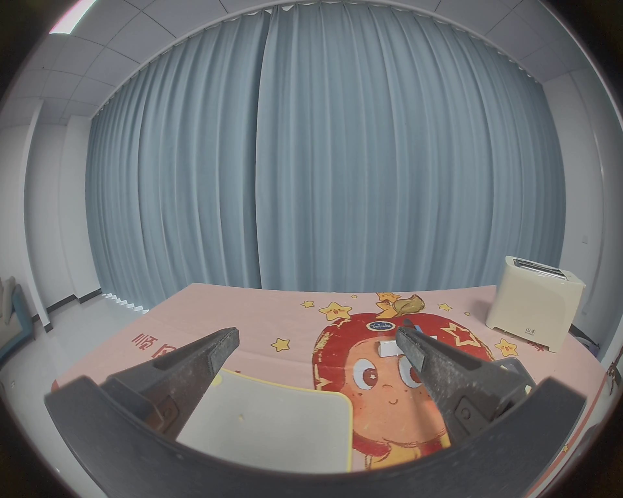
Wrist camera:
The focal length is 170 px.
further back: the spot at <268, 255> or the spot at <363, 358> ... The spot at <268, 255>.
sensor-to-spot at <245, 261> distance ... 1.04 m.
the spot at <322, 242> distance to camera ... 1.01 m.
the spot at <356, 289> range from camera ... 1.05 m.
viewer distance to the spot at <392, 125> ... 0.79 m.
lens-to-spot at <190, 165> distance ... 0.95 m.
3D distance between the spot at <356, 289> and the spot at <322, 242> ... 0.37 m.
